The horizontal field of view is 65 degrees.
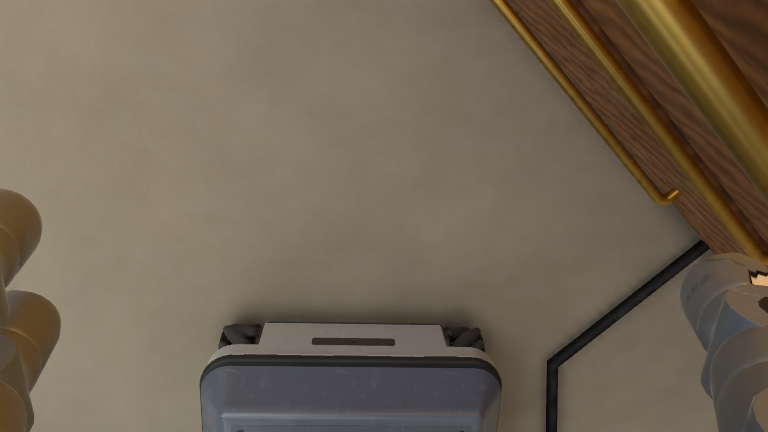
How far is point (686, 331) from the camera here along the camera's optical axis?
1.173m

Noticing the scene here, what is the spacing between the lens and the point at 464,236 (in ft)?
3.586

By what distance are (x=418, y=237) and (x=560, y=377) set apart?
41.5 centimetres

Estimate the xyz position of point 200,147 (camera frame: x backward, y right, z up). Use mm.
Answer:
(-1023, -312, 117)

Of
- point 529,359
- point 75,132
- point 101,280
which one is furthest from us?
point 529,359

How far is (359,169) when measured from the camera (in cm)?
104.7

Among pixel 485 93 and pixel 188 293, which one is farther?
pixel 188 293

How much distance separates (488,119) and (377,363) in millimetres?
449

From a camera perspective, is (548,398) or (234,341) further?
(548,398)

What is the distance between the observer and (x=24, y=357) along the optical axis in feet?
0.367

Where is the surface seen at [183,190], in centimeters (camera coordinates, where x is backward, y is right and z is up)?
(-104.5, -34.8, 4.4)

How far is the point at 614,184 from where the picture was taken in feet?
3.528

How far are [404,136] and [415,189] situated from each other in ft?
0.317

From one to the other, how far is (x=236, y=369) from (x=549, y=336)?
0.596m

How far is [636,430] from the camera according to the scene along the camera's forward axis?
1.239 meters

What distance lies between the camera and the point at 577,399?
1210 mm

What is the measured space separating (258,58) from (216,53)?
0.068 m

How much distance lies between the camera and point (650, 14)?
0.576ft

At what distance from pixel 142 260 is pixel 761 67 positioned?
0.977m

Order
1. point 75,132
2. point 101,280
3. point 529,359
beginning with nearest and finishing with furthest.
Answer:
point 75,132
point 101,280
point 529,359

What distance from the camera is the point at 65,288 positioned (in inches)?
42.93

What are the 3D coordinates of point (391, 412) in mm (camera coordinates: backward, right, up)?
(-903, 11, -295)

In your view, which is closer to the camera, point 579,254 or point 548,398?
point 579,254
